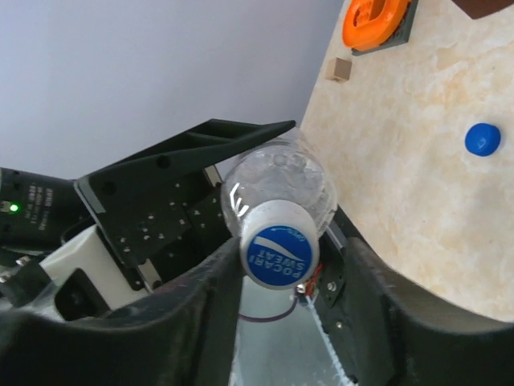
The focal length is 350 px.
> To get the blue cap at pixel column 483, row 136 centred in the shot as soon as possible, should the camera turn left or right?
right
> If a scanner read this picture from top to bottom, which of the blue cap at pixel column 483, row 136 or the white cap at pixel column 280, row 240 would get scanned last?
the white cap
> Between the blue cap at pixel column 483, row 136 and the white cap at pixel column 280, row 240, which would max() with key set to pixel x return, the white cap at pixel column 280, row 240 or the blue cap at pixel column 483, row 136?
the blue cap
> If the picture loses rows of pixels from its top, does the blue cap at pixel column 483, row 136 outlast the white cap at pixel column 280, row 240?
no
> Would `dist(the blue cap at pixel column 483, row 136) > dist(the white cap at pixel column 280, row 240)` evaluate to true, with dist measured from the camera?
yes
